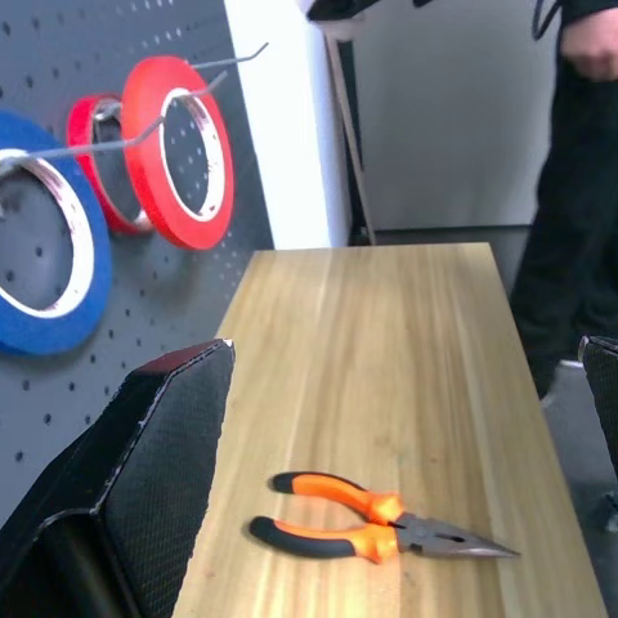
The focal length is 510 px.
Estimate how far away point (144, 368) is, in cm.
8.0
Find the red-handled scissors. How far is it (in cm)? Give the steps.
Location: (394, 531)
Endpoints: (382, 561), (387, 493)
Span in the image = √((387 − 382)² + (561 − 493)²) = 68 px
Actual span ≈ 4.1 cm
Distance = focal length × actual span / span in the image = 510 × 4.1 / 68 = 30.8 cm
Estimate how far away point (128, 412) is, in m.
0.069
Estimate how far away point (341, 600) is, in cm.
26.7
